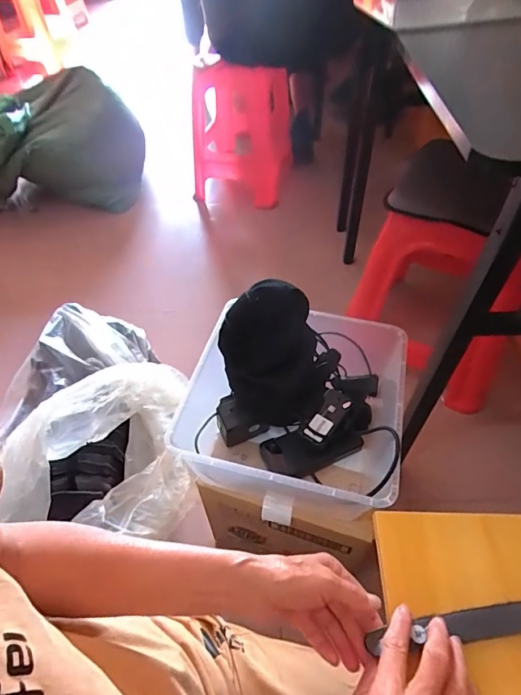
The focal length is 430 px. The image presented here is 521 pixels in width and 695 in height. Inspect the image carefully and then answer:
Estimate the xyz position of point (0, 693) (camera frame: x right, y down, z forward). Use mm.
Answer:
(-110, 146, 180)

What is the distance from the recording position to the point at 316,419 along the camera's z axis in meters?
0.665

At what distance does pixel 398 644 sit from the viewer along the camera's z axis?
12.82 inches

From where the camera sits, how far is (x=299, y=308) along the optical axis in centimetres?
67.3

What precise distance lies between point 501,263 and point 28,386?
2.719 feet

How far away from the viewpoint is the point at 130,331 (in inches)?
36.14

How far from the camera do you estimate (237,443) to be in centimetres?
70.9

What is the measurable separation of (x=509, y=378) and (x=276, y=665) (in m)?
0.842

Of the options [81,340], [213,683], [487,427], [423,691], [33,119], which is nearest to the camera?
[423,691]

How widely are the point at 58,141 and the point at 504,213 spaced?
1697mm

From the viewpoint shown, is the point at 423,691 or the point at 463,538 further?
the point at 463,538

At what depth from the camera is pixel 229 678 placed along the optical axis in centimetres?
40.8

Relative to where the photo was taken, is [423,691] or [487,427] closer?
[423,691]

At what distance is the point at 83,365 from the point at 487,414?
932mm

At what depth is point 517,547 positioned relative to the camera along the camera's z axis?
1.333ft

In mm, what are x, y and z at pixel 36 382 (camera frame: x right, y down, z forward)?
(-442, 70, 838)

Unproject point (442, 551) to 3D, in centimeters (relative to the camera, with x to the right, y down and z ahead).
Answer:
(17.0, 19.1, 39.8)

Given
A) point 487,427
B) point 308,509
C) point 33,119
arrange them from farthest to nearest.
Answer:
1. point 33,119
2. point 487,427
3. point 308,509

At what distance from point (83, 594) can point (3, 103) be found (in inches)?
84.74

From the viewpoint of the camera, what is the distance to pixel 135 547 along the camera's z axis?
34.9 cm

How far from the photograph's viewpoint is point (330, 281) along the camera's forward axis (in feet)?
6.448

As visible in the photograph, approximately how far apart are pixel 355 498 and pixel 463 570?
0.136 meters

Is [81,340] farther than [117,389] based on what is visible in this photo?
Yes
